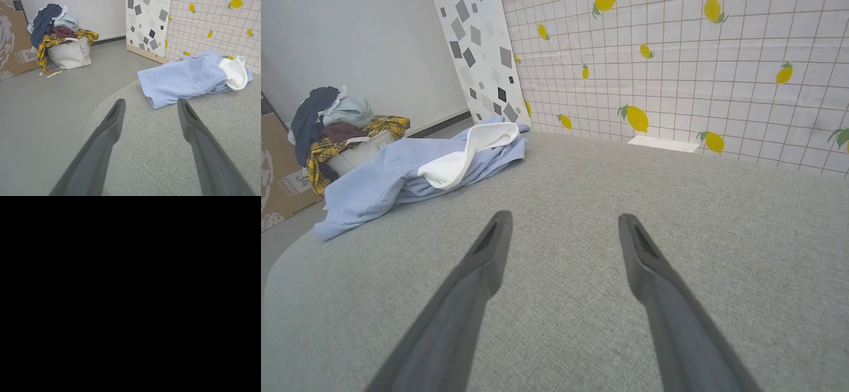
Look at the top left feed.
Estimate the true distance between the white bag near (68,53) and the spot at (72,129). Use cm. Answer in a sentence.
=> The spot at (72,129) lies at a distance from the white bag near (68,53) of about 73.7 cm.
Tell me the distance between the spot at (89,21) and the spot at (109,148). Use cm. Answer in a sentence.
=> From the spot at (89,21) to the spot at (109,148) it is 182.8 cm.
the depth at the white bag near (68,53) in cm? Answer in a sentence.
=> From the viewpoint of this photo, the white bag near (68,53) is 117.3 cm away.
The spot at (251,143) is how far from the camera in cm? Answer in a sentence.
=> The camera is separated from the spot at (251,143) by 19.7 cm.
